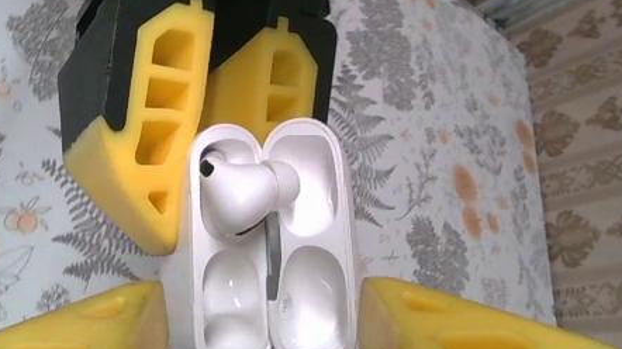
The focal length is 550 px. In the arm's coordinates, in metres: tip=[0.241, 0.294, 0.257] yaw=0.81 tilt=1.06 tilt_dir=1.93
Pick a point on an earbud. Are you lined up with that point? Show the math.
Earbud: at (248, 189)
Spot straight below the gripper: (180, 319)
Error right in the image: about 0.008 m
Error up in the image: about 0.026 m
Image right, in the arm's axes = (cos(yaw), sin(yaw)) = (cos(0.81), sin(0.81)) = (0.689, 0.724)
Image up, in the arm's axes = (-sin(yaw), cos(yaw)) = (-0.724, 0.689)
Move = error right * image right + error up * image up = 0.008 * (0.689, 0.724) + 0.026 * (-0.724, 0.689) = (-0.013, 0.024) m
New position = tip + move = (0.241, 0.294) + (-0.013, 0.024) = (0.228, 0.318) m
Length of the move = sqrt((-0.013)^2 + 0.024^2) = 0.027 m
Lined up (within 0.02 m)? 0.027 >= 0.02, so no
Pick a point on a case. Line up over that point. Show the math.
Case: at (287, 330)
Spot straight below the gripper: (180, 319)
Error right in the image: about 0.027 m
Error up in the image: about -0.002 m
Image right, in the arm's axes = (cos(yaw), sin(yaw)) = (cos(0.81), sin(0.81)) = (0.689, 0.724)
Image up, in the arm's axes = (-sin(yaw), cos(yaw)) = (-0.724, 0.689)
Move = error right * image right + error up * image up = 0.027 * (0.689, 0.724) + (-0.002) * (-0.724, 0.689) = (0.020, 0.018) m
New position = tip + move = (0.241, 0.294) + (0.020, 0.018) = (0.261, 0.312) m
Length of the move = sqrt(0.020^2 + 0.018^2) = 0.027 m
Already lined up (within 0.02 m)? 0.027 >= 0.02, so no
